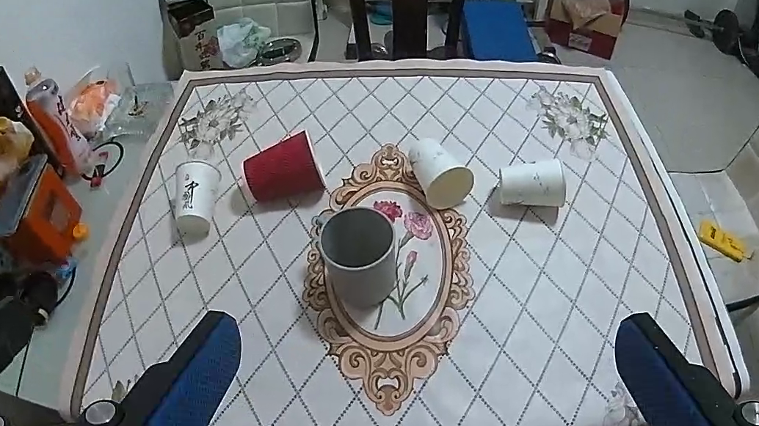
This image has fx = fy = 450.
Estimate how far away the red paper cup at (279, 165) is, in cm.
64.3
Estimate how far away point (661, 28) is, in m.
2.588
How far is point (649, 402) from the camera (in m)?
0.091
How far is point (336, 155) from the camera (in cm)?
70.4
